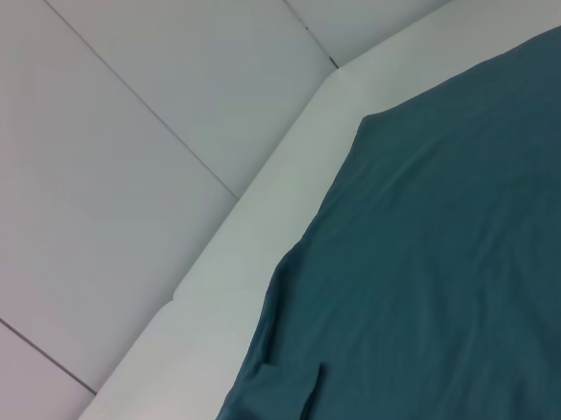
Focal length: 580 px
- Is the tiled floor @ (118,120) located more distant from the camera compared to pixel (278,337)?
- yep
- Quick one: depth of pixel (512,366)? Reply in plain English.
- Somewhere near 33.1 cm.
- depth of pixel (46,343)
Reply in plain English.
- It's roughly 79.6 cm from the lens.
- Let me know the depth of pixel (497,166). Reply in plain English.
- I'd estimate 49.5 cm.
